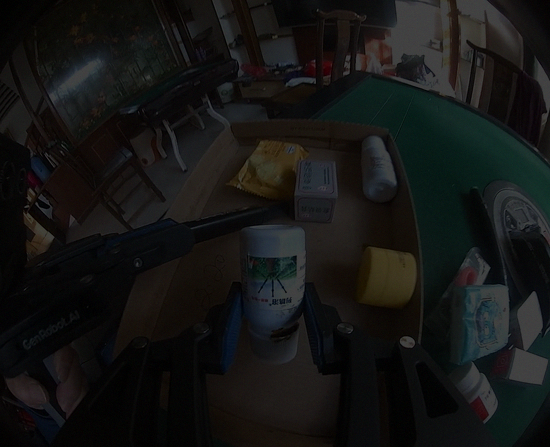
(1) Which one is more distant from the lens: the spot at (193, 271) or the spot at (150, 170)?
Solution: spot at (150, 170)
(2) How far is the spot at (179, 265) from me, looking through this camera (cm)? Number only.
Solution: 19.0
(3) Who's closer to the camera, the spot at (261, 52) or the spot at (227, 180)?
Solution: spot at (227, 180)
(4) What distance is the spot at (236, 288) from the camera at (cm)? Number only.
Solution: 11.3
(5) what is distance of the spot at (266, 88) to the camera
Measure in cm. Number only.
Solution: 200.5
